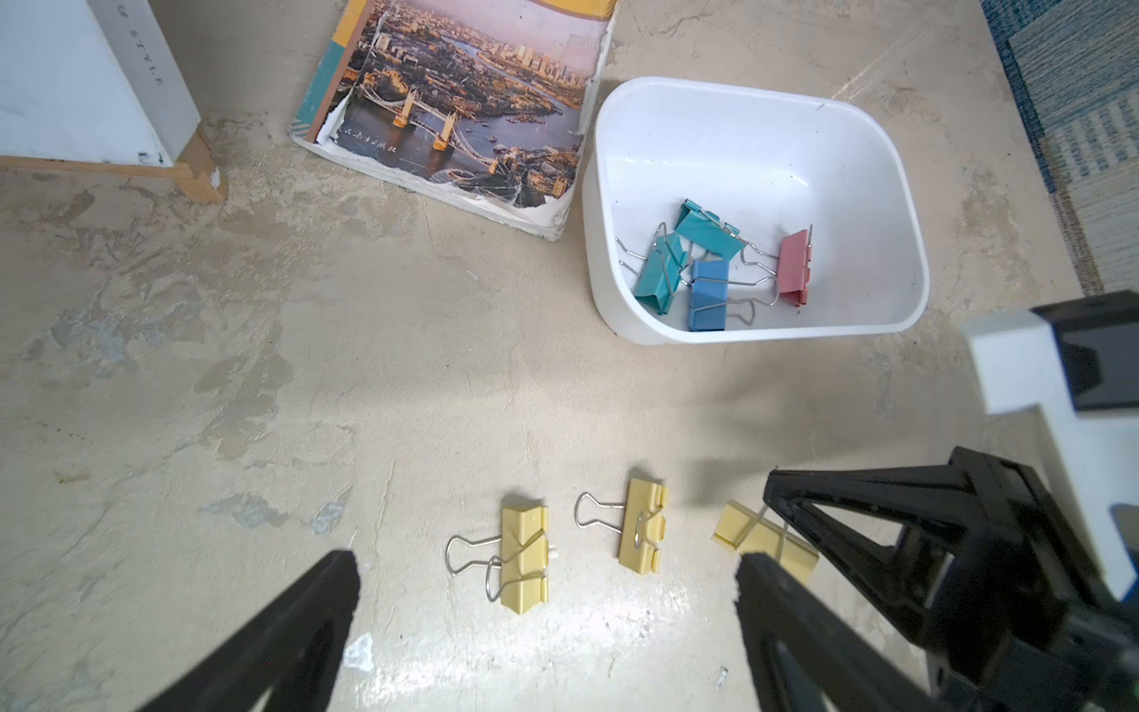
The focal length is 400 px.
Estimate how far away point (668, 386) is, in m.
0.287
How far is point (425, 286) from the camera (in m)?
0.256
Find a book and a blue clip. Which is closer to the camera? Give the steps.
Book: at (452, 92), depth ≈ 26.9 cm
Blue clip: at (702, 226), depth ≈ 29.8 cm
Compare the depths: 26.9 < 29.8
Closer to the camera: book
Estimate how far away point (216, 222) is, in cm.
23.3
